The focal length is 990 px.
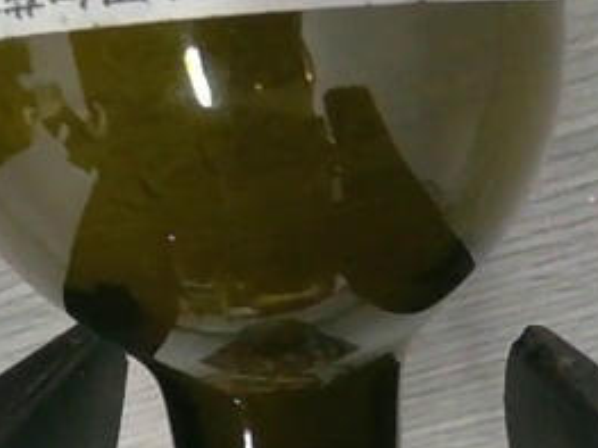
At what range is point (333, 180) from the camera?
9.1 centimetres

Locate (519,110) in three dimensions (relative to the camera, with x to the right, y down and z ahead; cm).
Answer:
(2.3, -1.2, 10.0)

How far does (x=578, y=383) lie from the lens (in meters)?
0.113

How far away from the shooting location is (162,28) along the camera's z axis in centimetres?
8.5

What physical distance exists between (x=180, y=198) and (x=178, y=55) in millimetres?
14

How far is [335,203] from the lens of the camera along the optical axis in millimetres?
92

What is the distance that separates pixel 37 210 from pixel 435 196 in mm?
39

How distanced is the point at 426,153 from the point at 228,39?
0.073 ft

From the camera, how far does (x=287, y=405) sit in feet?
0.369

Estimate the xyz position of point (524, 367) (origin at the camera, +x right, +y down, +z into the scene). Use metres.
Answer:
(0.031, 0.020, 0.135)

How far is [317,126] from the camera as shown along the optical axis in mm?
89

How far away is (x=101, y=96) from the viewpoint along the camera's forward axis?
0.088 meters

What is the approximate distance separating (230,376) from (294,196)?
0.088ft

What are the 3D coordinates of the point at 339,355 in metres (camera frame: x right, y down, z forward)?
(0.005, 0.014, 0.108)

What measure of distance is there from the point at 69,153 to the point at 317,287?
2.7cm

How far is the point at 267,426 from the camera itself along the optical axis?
0.371ft

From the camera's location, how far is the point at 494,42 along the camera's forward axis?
9.3 centimetres
